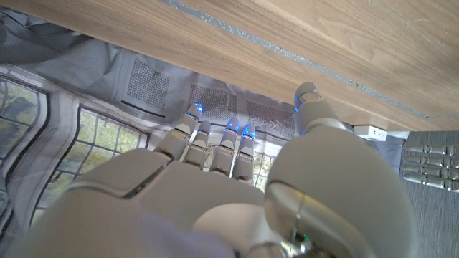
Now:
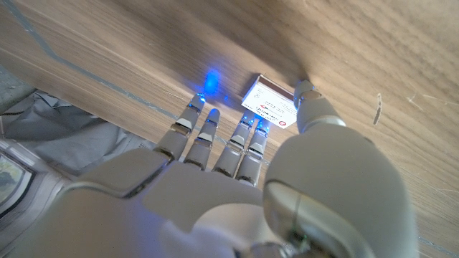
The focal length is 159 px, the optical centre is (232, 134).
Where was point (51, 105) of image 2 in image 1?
[23, 24]
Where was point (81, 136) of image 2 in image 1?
[73, 55]
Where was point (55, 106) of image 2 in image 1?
[27, 25]
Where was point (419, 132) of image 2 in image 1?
out of view
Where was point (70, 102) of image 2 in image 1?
[42, 15]
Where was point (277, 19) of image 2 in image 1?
out of view
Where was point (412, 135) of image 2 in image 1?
out of view
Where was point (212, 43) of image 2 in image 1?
out of view
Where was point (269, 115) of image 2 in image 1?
out of view
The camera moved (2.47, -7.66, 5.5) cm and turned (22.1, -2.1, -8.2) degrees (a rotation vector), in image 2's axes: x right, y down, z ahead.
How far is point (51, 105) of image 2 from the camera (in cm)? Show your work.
Same point in image 1: (23, 24)
Lens distortion: small, but non-square pixels can throw off triangulation
Estimated depth ≈ 43.5 cm
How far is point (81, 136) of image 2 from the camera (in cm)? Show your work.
Same point in image 1: (73, 55)
Lens distortion: small, but non-square pixels can throw off triangulation
Estimated depth ≈ 42.4 cm
